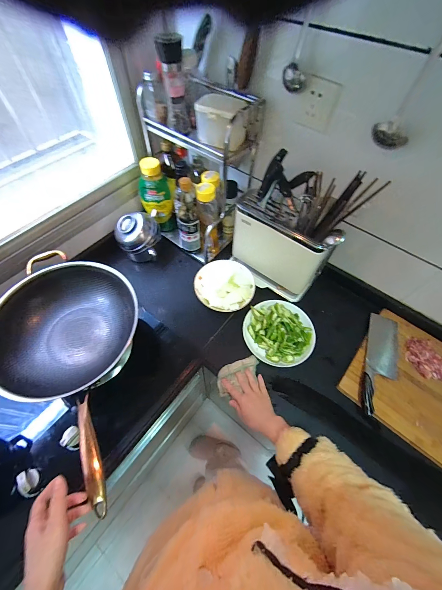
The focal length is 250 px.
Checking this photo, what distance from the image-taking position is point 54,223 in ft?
2.344

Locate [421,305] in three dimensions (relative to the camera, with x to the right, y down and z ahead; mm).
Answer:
(578, 30, 712)

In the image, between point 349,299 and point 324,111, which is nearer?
point 324,111

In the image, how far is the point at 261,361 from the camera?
65.8 centimetres

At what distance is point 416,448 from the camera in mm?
568

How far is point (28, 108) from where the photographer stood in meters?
0.902

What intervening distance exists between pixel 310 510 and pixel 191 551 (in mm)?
206

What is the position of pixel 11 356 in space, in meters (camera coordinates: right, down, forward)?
(-0.474, 0.139, 0.561)

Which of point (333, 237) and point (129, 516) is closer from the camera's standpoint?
point (333, 237)

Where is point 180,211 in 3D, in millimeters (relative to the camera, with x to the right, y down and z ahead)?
(-128, -264, 783)

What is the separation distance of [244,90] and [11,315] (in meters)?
0.769

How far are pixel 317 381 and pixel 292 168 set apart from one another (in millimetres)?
608

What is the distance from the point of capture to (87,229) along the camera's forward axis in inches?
31.46

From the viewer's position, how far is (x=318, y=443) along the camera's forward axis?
444 millimetres

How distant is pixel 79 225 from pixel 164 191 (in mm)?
286

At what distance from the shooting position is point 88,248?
0.831 metres

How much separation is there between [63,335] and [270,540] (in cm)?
62.1

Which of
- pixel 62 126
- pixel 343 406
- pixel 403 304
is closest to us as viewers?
pixel 343 406

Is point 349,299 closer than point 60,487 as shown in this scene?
No

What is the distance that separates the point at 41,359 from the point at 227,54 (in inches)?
32.31

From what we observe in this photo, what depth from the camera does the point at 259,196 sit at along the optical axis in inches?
25.79

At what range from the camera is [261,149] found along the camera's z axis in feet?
2.293

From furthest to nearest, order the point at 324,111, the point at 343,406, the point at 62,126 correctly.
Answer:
the point at 62,126
the point at 343,406
the point at 324,111
